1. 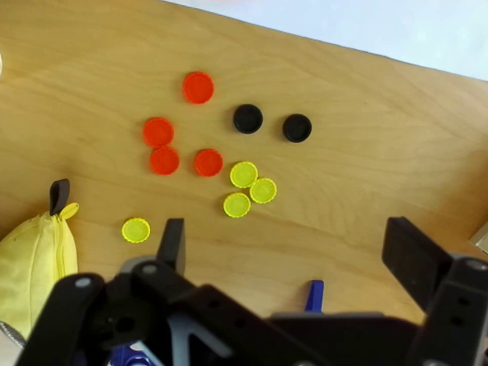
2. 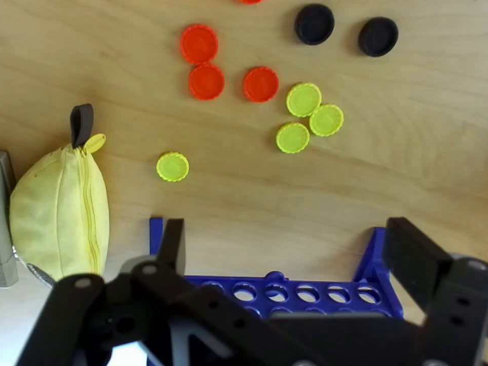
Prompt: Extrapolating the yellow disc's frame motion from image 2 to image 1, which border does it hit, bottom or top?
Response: Bottom

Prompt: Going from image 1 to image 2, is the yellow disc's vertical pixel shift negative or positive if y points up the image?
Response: Positive

